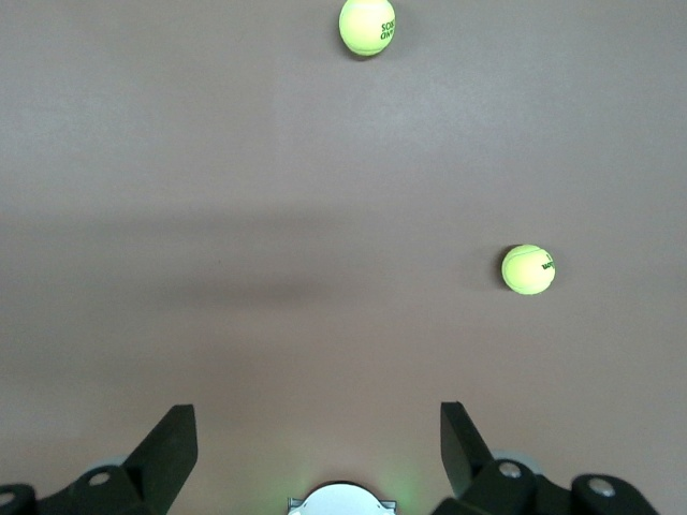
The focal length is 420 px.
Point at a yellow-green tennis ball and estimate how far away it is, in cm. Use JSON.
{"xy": [366, 20], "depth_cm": 47.9}
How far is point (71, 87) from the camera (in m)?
0.558
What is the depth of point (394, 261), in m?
0.609
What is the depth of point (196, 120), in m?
0.566
